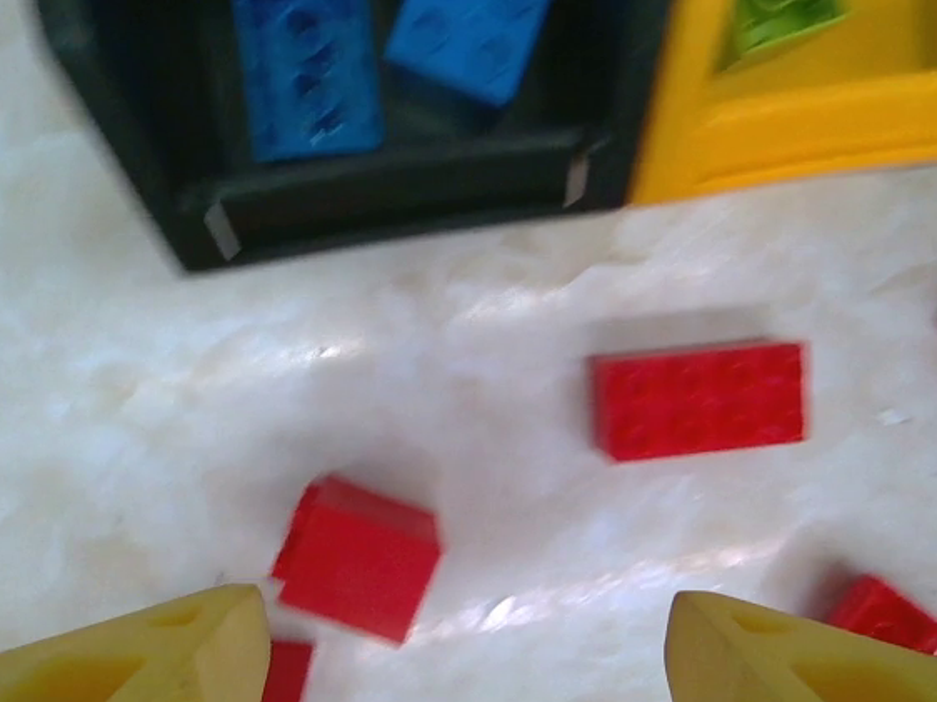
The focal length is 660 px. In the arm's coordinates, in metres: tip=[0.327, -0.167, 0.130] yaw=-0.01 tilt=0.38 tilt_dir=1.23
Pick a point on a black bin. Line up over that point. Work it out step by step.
Black bin: pixel (390, 194)
Going straight down, the gripper lands at: (420, 452)
Error right in the picture ~ -0.010 m
Error up in the picture ~ 0.074 m
Picture right, in the arm's axes = (cos(yaw), sin(yaw)) = (cos(-0.01), sin(-0.01)) = (1.000, -0.010)
Picture up, in the arm's axes = (-sin(yaw), cos(yaw)) = (0.010, 1.000)
Move = error right * picture right + error up * picture up = -0.010 * (1.000, -0.010) + 0.074 * (0.010, 1.000) = (-0.009, 0.074) m
Goal = tip + move = (0.327, -0.167) + (-0.009, 0.074) = (0.318, -0.093) m
Length of the move = sqrt((-0.009)**2 + 0.074**2) = 0.075 m
Lined up to begin with (within 0.02 m)? 0.075 >= 0.02, so no
